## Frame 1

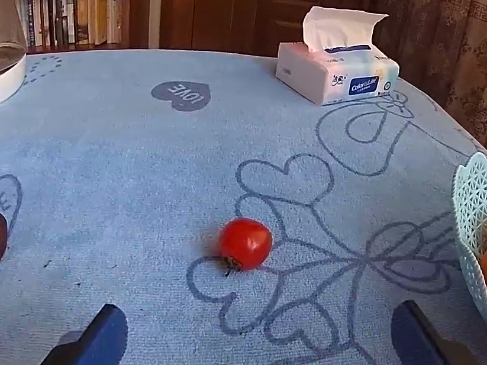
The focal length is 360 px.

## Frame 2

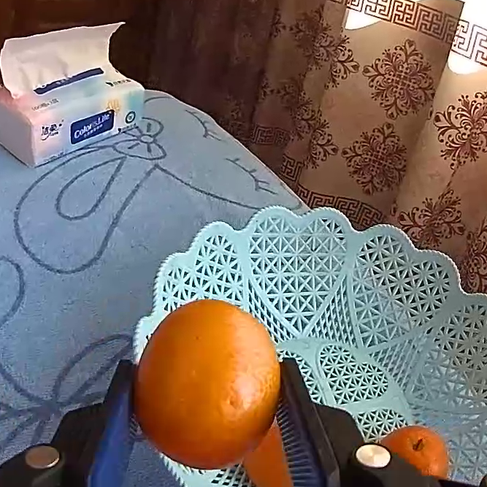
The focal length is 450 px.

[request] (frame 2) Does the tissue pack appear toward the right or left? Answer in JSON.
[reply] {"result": "left"}
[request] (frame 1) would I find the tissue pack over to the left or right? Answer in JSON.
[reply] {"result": "right"}
